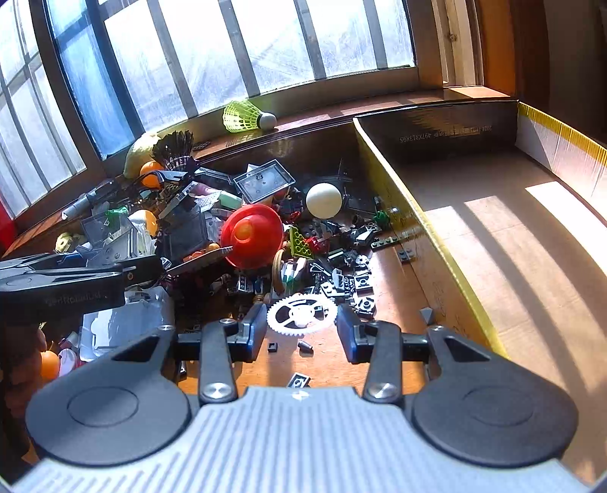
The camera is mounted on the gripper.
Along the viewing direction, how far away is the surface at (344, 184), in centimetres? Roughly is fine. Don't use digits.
Thirty-four centimetres.
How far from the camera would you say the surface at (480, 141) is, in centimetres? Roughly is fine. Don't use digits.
Thirty-nine centimetres.
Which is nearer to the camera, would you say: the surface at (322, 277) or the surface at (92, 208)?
The surface at (322, 277).
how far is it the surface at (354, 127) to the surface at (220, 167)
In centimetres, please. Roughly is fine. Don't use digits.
Twenty centimetres.
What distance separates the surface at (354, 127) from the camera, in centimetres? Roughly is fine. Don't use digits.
Thirty-six centimetres.
